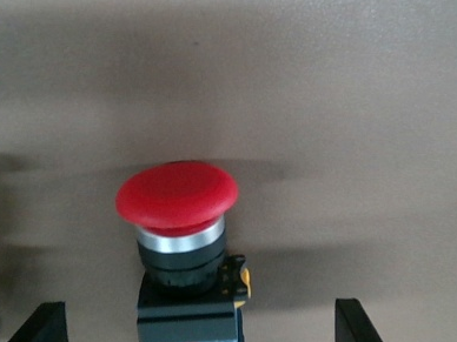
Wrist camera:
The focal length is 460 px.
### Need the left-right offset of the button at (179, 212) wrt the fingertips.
Left 0.5 cm

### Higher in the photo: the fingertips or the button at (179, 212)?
The button at (179, 212)

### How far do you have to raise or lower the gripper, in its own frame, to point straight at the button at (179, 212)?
Up 4.0 cm

